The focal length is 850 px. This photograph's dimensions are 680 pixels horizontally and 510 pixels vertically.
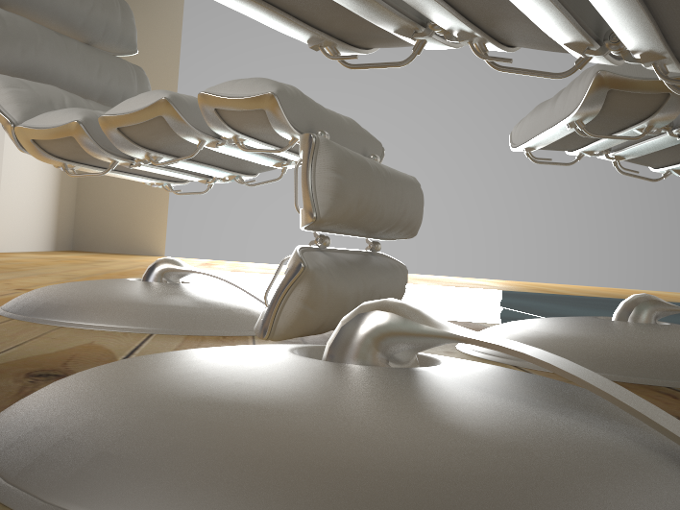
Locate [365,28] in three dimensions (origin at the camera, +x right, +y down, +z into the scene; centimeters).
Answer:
(2, -21, 80)

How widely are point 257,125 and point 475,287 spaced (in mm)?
3548

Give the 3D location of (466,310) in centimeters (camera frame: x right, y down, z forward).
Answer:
(36, 16, 244)

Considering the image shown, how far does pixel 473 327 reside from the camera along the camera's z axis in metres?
1.83

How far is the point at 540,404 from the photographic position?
541mm

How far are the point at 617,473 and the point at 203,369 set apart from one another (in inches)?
10.4

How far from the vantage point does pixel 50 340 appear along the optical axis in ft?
3.63

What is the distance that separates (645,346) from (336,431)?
838 millimetres

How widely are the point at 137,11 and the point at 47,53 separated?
5.71m

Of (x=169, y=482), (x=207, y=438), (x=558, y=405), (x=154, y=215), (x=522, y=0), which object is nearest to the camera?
(x=169, y=482)

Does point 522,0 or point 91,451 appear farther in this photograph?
point 522,0

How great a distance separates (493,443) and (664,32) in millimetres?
342

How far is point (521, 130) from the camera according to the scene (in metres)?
1.54

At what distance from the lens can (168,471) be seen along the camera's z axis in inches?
16.8

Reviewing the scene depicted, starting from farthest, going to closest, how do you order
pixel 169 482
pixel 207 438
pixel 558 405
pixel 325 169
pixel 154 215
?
1. pixel 154 215
2. pixel 325 169
3. pixel 558 405
4. pixel 207 438
5. pixel 169 482

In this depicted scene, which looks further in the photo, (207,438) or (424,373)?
(424,373)

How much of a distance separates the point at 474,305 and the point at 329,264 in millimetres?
1556

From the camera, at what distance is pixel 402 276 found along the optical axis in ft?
5.26

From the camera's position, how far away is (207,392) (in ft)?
1.67

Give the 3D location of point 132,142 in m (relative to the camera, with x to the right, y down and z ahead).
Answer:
(-0.32, -0.17, 1.29)

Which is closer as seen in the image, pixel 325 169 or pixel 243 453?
pixel 243 453

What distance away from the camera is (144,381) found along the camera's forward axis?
545mm

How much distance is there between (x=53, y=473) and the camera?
447 mm
